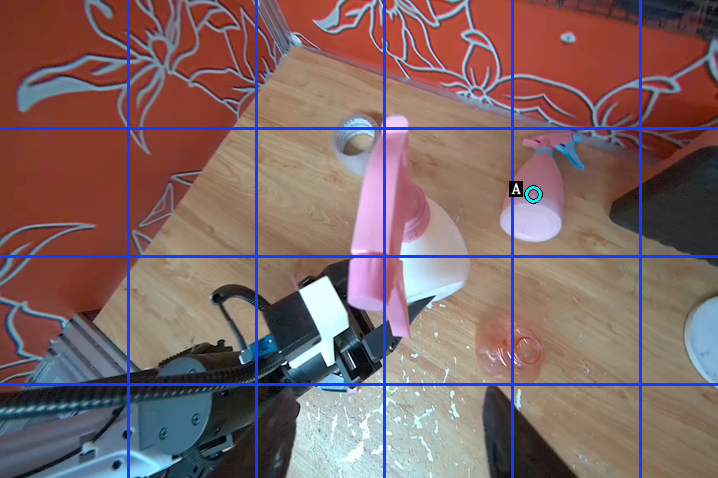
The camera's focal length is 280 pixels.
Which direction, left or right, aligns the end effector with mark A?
Right

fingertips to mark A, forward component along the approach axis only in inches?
12.5in

